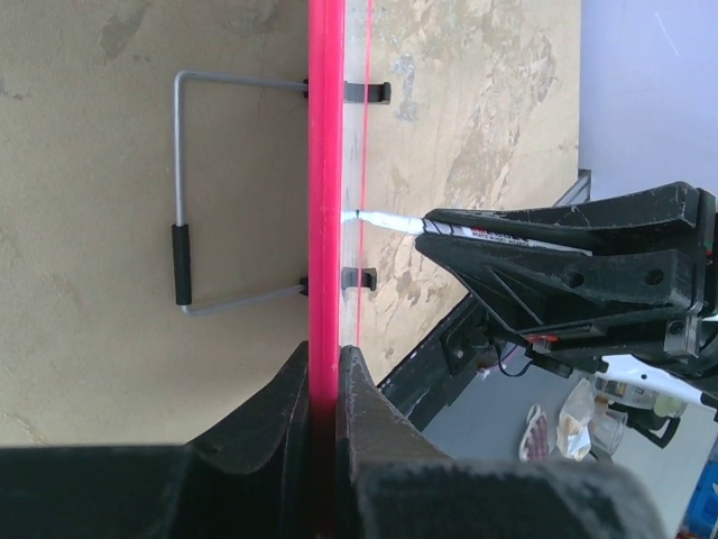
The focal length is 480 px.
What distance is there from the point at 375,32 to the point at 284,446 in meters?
0.375

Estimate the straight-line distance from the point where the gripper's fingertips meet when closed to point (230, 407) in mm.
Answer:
253

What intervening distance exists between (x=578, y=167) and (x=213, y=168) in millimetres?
631

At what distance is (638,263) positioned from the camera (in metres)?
0.206

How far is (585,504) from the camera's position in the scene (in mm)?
32

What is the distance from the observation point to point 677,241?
0.211 m

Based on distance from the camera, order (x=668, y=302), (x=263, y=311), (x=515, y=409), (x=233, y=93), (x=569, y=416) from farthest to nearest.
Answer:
(x=569, y=416), (x=515, y=409), (x=263, y=311), (x=233, y=93), (x=668, y=302)

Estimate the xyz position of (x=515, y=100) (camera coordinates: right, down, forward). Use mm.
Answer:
(181, -195, 557)

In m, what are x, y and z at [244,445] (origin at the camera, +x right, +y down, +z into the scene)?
(-0.018, 0.027, 0.074)

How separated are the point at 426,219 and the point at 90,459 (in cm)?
23.7

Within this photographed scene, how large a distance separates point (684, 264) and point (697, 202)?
3.3 cm

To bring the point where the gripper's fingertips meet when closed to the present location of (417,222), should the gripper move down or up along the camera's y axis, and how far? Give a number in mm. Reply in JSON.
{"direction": "up", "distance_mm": 50}

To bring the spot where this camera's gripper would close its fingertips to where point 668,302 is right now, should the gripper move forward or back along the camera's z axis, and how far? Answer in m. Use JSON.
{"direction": "forward", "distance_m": 0.046}

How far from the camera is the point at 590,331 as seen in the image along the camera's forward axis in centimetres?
24.2

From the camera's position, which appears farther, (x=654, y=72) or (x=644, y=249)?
(x=654, y=72)

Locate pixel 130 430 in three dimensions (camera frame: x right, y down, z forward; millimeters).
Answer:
(-151, 107, 315)

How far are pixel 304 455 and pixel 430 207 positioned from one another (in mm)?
419

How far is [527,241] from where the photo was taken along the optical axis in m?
0.244

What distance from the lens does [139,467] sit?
0.107 feet

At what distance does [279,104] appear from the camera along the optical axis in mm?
333

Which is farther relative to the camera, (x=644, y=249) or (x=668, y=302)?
(x=644, y=249)

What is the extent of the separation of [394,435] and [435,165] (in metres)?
0.427

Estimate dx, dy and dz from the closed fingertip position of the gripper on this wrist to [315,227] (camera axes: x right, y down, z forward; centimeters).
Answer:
(0.1, -3.3, -5.9)

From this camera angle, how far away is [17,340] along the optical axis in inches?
10.00

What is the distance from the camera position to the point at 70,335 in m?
0.272

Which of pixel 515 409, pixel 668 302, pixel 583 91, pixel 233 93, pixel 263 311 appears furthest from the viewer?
pixel 515 409

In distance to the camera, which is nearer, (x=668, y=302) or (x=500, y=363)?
(x=668, y=302)
